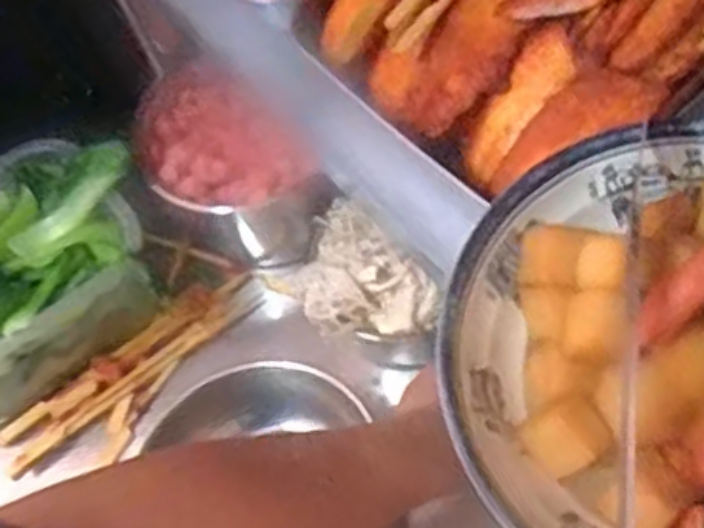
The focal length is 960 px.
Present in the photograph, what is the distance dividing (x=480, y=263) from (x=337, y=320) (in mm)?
274

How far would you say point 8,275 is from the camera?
0.703 meters

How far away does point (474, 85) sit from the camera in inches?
18.77

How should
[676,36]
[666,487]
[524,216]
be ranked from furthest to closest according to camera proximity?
[676,36]
[524,216]
[666,487]

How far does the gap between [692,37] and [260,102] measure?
0.387 metres

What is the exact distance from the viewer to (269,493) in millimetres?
436

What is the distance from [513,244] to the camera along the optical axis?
0.406m

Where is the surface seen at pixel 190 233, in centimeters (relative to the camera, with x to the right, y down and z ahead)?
(-12.2, -2.4, 77.6)

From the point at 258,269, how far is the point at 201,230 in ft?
0.176

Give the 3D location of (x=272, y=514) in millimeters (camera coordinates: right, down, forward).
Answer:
(-33, 109, 436)

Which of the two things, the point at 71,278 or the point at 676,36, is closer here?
the point at 676,36

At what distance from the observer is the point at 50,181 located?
2.392 feet

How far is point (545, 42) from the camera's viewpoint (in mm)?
468

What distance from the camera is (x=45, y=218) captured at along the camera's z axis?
71.3cm

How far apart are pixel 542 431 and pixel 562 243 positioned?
3.07 inches

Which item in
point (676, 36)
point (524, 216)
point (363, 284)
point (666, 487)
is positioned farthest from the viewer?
point (363, 284)

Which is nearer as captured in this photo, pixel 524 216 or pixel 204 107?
pixel 524 216

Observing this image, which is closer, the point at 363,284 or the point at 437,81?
the point at 437,81

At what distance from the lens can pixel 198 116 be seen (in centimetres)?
77.8

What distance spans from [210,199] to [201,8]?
0.141 meters

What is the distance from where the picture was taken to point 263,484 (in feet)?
1.428

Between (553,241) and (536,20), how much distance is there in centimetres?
13.6

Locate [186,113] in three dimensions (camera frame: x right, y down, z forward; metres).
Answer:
(-0.127, -0.118, 0.779)
